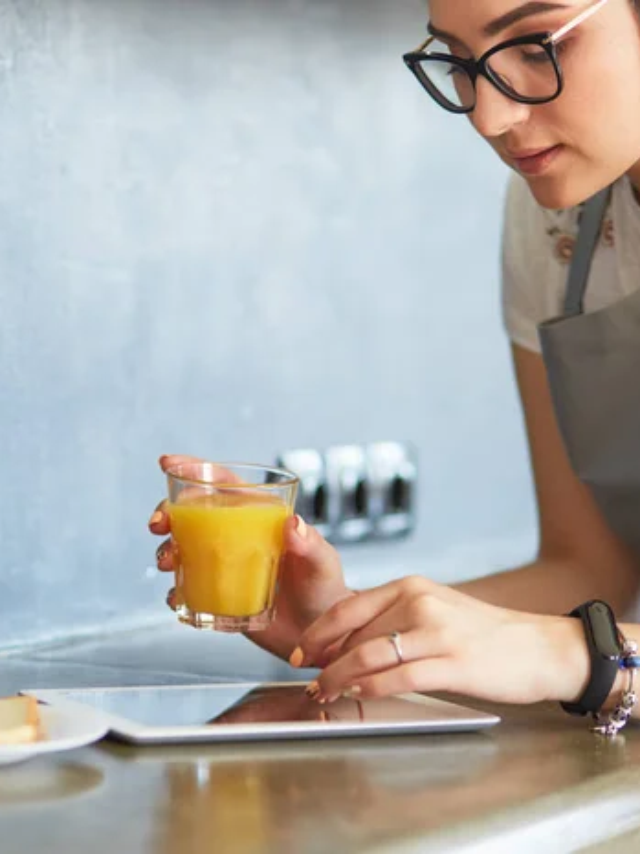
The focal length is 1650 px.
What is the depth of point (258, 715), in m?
1.301
